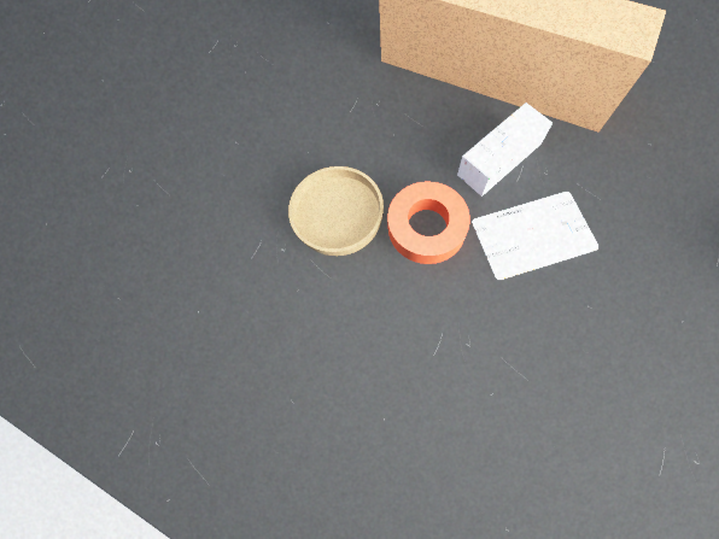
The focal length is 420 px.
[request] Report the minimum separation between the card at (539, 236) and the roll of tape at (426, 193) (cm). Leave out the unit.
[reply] 0.6
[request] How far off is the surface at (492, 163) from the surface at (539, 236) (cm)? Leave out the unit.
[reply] 7.0
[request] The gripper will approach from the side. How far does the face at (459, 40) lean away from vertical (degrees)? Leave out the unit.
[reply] 0
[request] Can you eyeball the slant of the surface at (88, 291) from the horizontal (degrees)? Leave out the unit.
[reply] 0
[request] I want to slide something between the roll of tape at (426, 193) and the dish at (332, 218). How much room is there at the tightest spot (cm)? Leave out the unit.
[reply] 0.5
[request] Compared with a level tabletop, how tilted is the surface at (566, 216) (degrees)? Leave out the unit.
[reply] 0
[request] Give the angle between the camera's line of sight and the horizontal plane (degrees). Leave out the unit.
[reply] 71
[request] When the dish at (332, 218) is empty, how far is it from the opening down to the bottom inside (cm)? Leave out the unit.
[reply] 1.0
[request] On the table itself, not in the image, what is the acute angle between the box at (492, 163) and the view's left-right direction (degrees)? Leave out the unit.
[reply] 41
